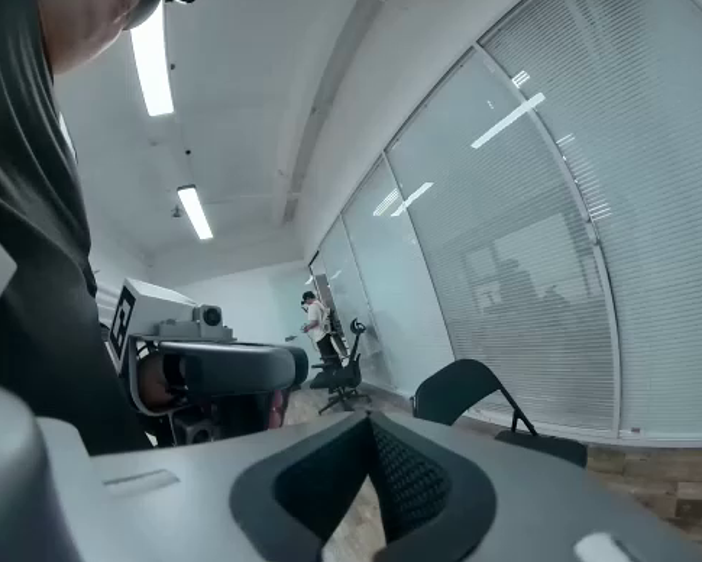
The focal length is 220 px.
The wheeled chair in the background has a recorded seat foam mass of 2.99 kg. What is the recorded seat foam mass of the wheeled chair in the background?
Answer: The recorded seat foam mass of the wheeled chair is 2.99 kg.
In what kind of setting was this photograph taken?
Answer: It was taken indoors, in a room that resembles an office.
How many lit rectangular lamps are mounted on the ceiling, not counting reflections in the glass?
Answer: Two lamps
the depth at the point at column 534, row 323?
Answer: 100.7cm
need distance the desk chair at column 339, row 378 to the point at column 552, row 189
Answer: 268.9cm
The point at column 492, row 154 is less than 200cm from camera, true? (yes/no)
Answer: yes
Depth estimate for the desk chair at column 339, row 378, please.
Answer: 254.2cm
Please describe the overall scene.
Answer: The view looks past grey and black gripper equipment into a white-walled room with glass partitions and blinds along the right side. A person in a light top and a dark cap stands in the background near a wheeled chair, while a black chair is closer to the camera. Part of another person in dark clothing is visible at the left edge.
